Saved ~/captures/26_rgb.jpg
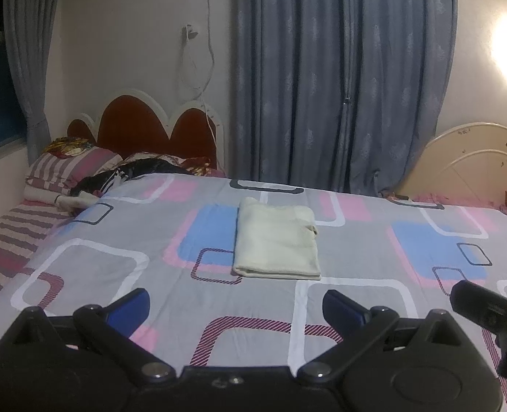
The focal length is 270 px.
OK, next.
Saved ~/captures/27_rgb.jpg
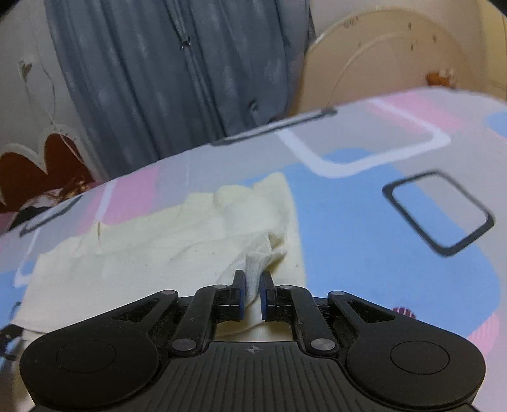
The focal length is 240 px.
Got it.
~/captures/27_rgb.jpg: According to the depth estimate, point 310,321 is 7.0 centimeters from the camera.
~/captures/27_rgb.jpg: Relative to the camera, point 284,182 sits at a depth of 25.8 centimeters.
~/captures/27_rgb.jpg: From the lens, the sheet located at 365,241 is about 19.1 centimeters away.
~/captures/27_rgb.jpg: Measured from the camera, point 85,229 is 32.1 centimeters away.
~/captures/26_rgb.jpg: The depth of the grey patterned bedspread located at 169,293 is 46.7 centimeters.
